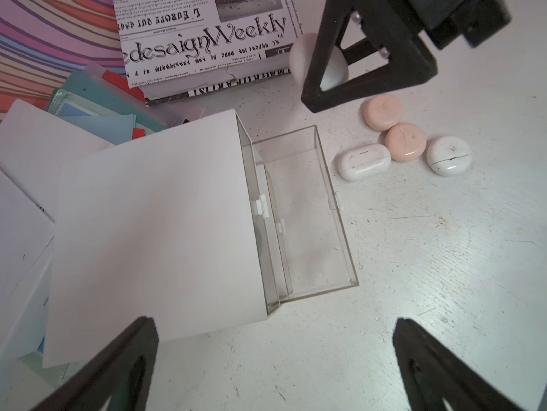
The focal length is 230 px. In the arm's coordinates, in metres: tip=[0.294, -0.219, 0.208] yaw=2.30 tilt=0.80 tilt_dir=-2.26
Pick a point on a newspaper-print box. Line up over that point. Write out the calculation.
Newspaper-print box: pixel (205, 46)
Spot straight below the gripper: (310, 298)
Gap right in the picture ≈ -0.130 m
Gap up in the picture ≈ 0.313 m
Picture right, in the arm's axes = (cos(yaw), sin(yaw)) = (cos(2.30), sin(2.30)) = (-0.666, 0.746)
Picture up, in the arm's axes = (-sin(yaw), cos(yaw)) = (-0.746, -0.666)
Move = gap right * picture right + gap up * picture up = -0.130 * (-0.666, 0.746) + 0.313 * (-0.746, -0.666) = (-0.147, -0.305) m
New position = tip + move = (0.294, -0.219) + (-0.147, -0.305) = (0.147, -0.524) m
Length of the move = sqrt((-0.147)^2 + (-0.305)^2) = 0.339 m
Lined up to begin with (within 0.02 m)? 0.339 >= 0.02, so no
